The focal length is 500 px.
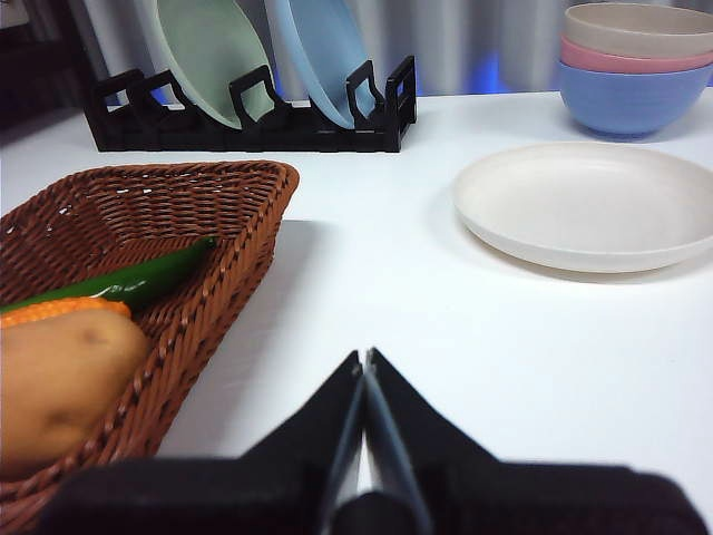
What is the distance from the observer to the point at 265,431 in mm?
248

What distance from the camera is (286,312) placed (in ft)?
1.078

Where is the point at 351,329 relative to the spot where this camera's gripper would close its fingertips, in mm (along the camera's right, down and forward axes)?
(-9, 13, 176)

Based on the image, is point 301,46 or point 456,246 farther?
point 301,46

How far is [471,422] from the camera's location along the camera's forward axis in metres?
0.242

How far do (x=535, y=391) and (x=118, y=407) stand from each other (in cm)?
19.0

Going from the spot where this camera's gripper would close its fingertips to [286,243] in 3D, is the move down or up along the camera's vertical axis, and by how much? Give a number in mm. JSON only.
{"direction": "up", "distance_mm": 44}

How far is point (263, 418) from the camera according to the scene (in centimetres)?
25.6

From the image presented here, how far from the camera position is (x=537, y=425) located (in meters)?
0.238

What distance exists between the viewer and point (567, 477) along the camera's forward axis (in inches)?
2.20

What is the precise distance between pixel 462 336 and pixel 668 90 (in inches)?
13.64

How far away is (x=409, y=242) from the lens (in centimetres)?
39.3

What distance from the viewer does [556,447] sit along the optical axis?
22.7 centimetres

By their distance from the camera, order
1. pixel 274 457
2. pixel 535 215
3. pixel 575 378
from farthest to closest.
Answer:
1. pixel 535 215
2. pixel 575 378
3. pixel 274 457

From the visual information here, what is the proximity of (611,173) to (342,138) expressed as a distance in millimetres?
280

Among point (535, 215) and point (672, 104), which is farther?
point (672, 104)

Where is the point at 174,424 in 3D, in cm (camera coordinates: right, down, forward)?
(-9.7, 8.1, 25.7)

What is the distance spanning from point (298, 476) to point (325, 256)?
33.1 centimetres

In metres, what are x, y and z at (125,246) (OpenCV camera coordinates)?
(-0.190, -0.015, 0.400)

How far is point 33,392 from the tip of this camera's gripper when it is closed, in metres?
0.143

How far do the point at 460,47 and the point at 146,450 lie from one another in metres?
0.658

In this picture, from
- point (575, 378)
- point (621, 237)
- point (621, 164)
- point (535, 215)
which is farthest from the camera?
point (621, 164)

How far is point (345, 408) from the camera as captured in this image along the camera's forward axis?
0.313ft

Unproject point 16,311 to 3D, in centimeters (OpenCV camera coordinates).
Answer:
(-18.2, 2.4, 26.2)

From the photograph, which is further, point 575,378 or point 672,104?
point 672,104

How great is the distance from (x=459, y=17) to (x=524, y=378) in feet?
1.898

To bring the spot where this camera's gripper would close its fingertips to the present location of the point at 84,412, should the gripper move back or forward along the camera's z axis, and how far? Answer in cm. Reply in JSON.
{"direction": "forward", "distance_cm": 6.7}
